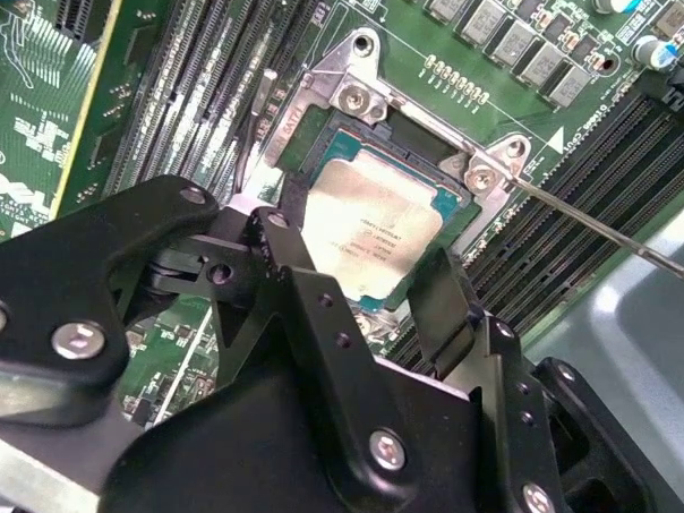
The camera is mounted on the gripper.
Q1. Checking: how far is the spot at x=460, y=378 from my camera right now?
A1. Somewhere near 10.8 centimeters.

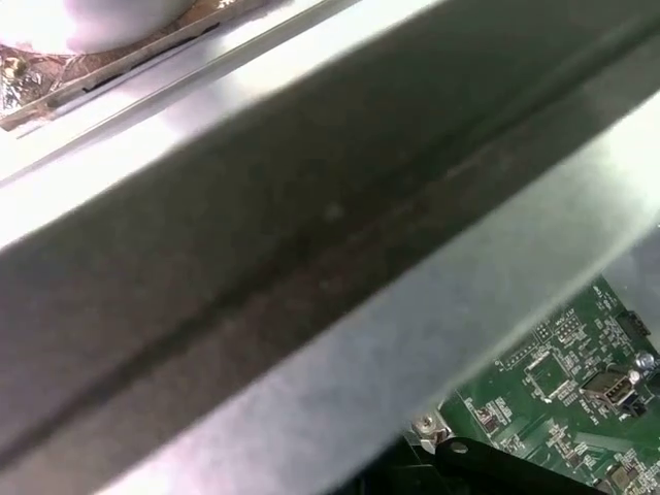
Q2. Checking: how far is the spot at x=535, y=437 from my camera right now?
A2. Somewhere near 17.5 centimeters.

